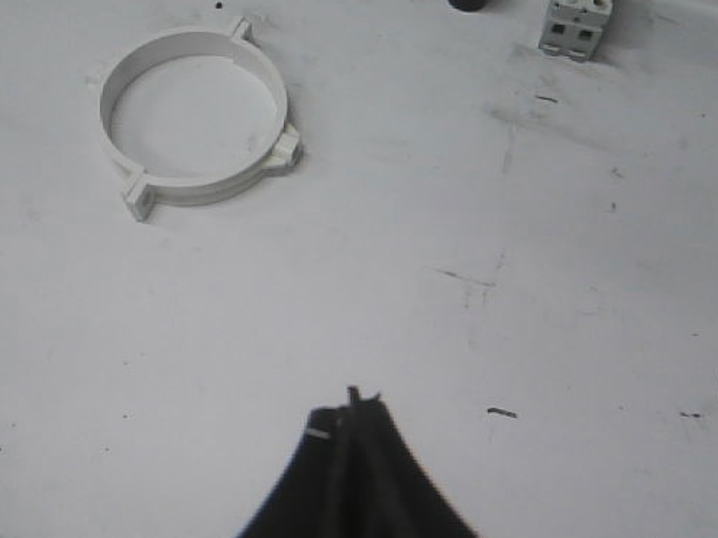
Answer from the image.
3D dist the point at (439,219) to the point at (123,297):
7.4in
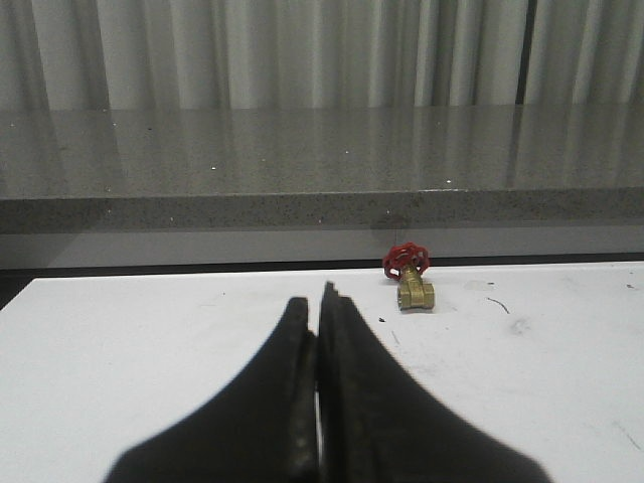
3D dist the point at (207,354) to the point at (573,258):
17.4in
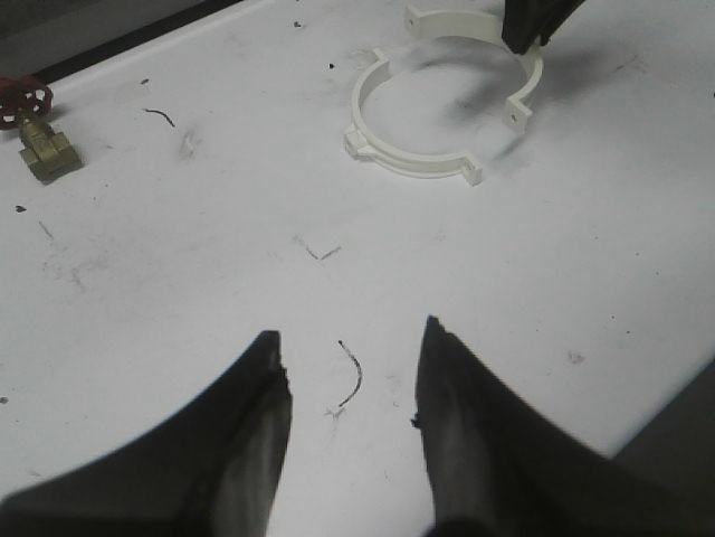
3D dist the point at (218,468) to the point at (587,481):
1.8in
